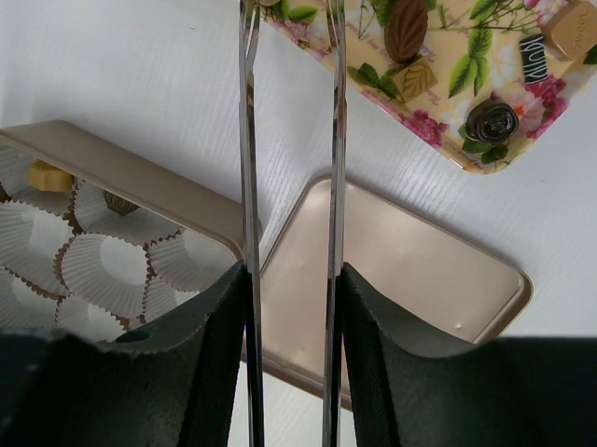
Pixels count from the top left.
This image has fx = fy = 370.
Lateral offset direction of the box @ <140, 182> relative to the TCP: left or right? left
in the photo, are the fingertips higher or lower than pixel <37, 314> higher
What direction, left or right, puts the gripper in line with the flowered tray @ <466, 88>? right
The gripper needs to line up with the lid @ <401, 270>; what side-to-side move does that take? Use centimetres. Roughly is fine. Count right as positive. 8
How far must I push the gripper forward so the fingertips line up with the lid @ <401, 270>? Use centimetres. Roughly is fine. 7
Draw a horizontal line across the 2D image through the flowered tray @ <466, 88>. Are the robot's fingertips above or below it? below
